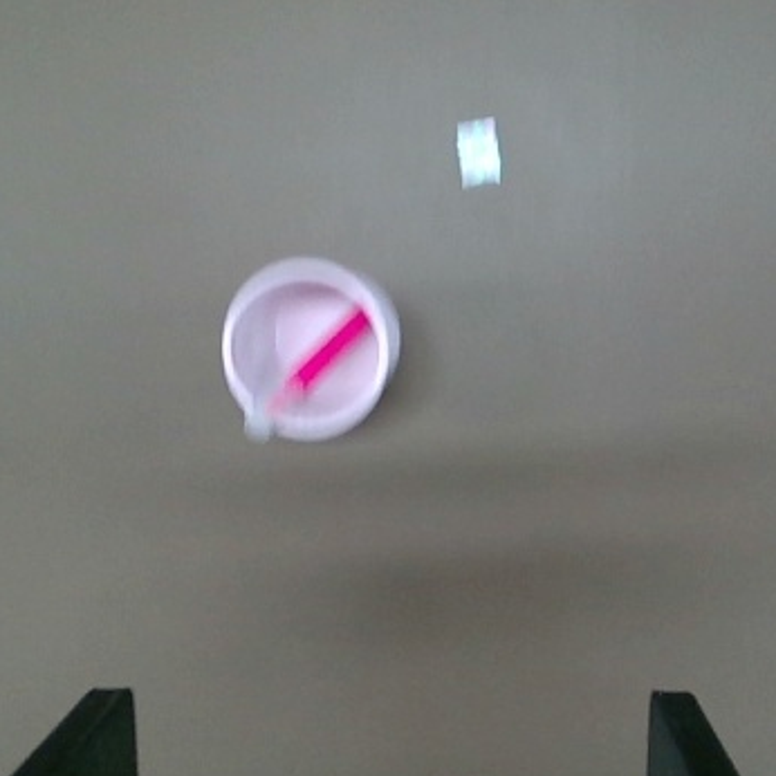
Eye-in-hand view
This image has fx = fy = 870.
- Should the end effector go left or right so it's aligned with the pink cup at (x=306, y=350)?
- Left, that's it.
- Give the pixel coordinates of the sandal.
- The camera can't see the sandal from here.
